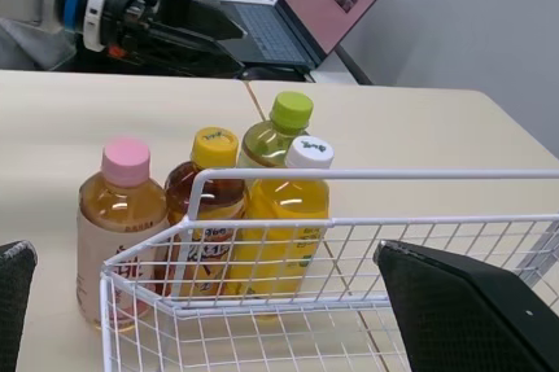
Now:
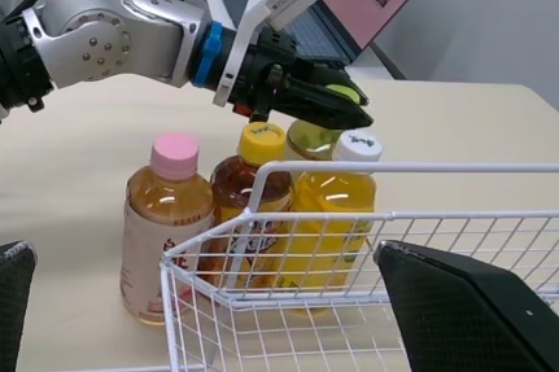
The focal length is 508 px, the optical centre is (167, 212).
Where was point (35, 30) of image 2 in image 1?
moved
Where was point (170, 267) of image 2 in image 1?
[110, 276]
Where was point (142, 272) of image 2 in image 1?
[93, 280]
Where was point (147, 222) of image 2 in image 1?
[98, 229]
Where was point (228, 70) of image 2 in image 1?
moved
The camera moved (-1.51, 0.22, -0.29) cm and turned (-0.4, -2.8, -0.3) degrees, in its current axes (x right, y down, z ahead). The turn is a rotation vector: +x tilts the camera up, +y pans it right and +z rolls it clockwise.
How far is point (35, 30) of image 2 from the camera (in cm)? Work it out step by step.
Same point in image 1: it moved, so can't triangulate
Depth by eye: about 35.4 cm
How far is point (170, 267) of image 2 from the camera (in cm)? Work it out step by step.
Same point in image 1: (110, 276)
Lens distortion: small
Corrected for the turn = (110, 276) rotated by (0.4, 2.8, 0.3) degrees = (135, 272)
Parallax in x = 135 - 170 = -35 px
Pixels from centre = 135 - 167 = -32 px
Depth = (focal length * move right - pixels from centre * move ahead) / parallax = (508 * (-1.51) - (-32) * (-0.29)) / (-35) = (-767.08 - 9.28) / (-35) = -776.36 / (-35) = 22.2 cm
